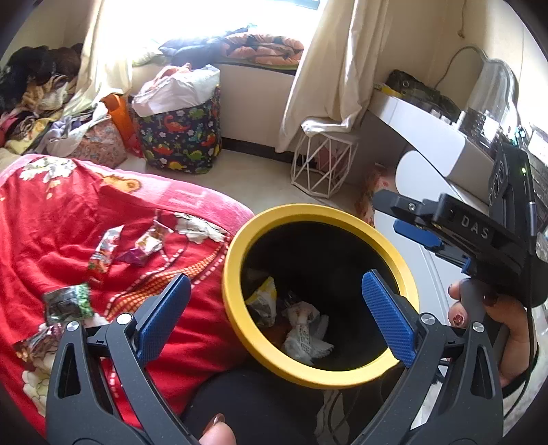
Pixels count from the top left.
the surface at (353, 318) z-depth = 0.34 meters
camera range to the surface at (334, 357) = 0.32 meters
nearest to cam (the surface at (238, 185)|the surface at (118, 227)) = the surface at (118, 227)
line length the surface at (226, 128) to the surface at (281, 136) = 0.43 meters
